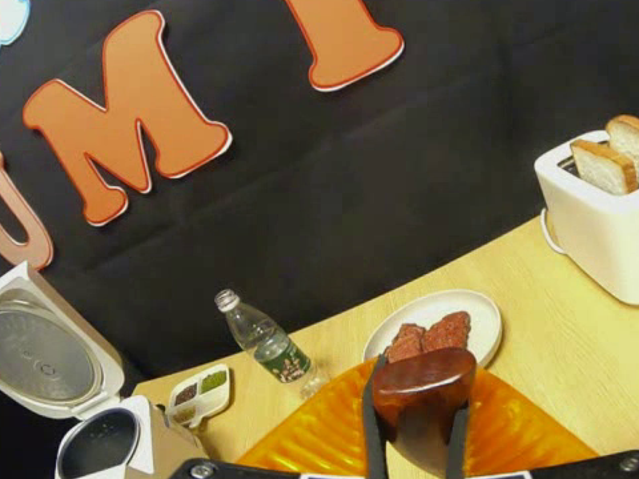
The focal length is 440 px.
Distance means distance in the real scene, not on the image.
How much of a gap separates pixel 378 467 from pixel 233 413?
676 mm

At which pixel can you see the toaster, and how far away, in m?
(627, 221), 0.311 m

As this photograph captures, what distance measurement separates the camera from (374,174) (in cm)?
68.7

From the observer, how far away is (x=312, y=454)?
87mm

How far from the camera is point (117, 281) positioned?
0.836 m

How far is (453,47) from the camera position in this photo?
1.879 ft

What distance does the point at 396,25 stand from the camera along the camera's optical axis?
0.566m

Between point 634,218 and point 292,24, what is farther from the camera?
point 292,24

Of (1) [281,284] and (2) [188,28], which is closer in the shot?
(2) [188,28]

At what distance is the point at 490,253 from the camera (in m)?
0.658

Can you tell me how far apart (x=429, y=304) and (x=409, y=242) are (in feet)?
0.548

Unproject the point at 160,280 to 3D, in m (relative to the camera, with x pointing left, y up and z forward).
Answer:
(0.323, -0.102, 0.821)

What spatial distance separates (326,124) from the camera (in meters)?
0.652

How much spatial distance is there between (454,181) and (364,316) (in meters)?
0.304

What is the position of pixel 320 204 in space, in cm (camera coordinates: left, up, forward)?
(-0.1, 6.7, 71.8)

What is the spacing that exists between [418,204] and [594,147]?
36.6 cm

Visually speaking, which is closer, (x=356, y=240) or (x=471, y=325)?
(x=471, y=325)

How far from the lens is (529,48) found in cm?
55.7
